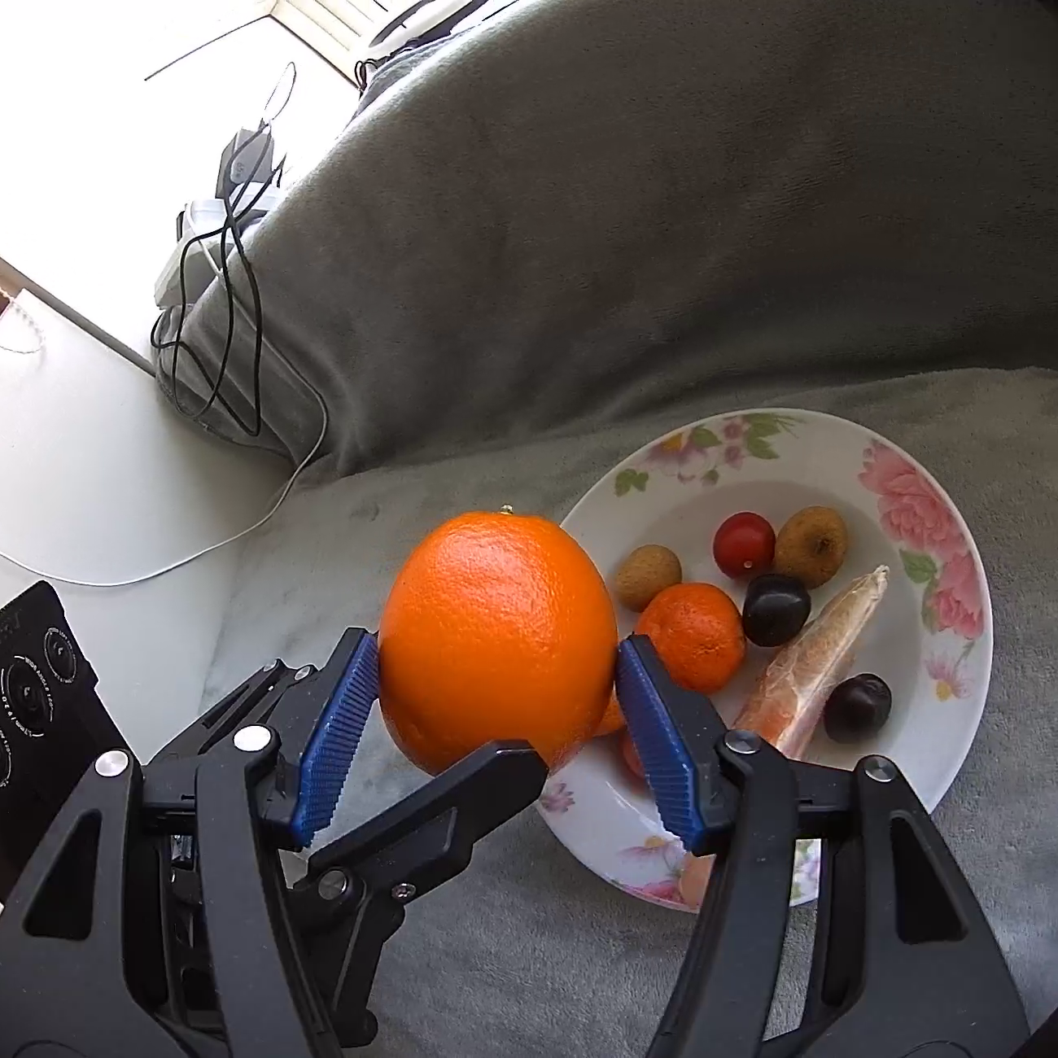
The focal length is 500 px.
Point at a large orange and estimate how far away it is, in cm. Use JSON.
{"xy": [499, 633], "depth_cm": 10.4}
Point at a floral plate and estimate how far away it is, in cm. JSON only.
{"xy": [766, 461], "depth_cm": 17.0}
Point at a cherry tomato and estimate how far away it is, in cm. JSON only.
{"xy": [743, 541], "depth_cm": 16.4}
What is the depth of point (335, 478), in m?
0.46
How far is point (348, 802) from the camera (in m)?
0.25
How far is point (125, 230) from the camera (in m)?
0.37
